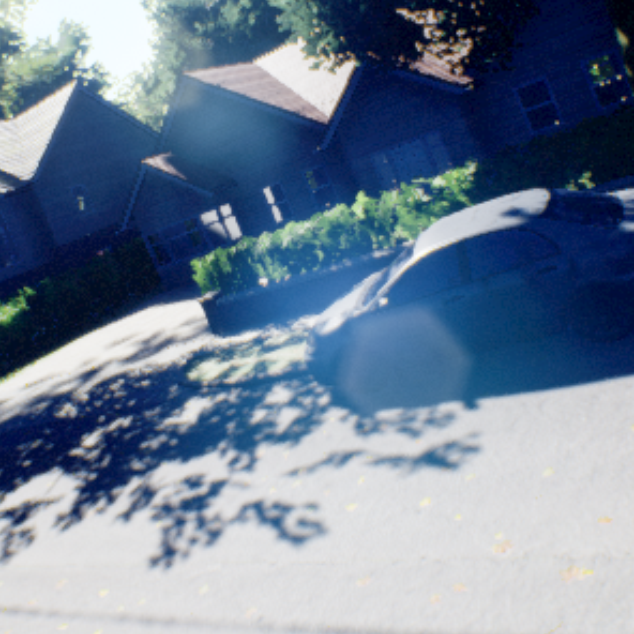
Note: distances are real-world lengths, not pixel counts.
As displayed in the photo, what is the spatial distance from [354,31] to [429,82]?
587 centimetres

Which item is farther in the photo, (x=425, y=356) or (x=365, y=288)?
(x=365, y=288)

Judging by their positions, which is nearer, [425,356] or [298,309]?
[425,356]

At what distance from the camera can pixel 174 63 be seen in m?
60.7

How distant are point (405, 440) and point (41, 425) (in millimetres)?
9774

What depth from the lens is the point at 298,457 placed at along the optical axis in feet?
27.6

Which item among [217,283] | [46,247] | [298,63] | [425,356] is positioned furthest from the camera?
[46,247]

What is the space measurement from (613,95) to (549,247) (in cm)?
2435

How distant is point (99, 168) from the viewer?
1379 inches

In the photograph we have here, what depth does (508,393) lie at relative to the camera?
787 centimetres

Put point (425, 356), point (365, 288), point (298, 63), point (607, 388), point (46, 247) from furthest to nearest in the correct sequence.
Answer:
point (46, 247) > point (298, 63) > point (365, 288) > point (425, 356) > point (607, 388)

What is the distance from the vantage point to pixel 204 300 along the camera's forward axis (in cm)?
1599

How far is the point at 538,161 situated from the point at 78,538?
936 centimetres

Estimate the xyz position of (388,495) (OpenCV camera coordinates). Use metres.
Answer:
(0.64, 1.60, 6.84)

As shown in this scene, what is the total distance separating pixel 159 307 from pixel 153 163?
18.4 feet

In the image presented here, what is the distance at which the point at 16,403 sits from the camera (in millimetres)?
17841

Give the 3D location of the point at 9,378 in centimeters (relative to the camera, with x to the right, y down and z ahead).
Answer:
(-1037, 196, 2302)

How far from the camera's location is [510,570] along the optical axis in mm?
5293

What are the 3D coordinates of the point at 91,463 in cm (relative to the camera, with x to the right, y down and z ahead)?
(-358, 223, 1108)

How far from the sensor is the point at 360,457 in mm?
7786

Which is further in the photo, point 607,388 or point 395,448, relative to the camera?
point 395,448

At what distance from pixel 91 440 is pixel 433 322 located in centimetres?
683

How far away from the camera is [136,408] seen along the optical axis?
1313 cm
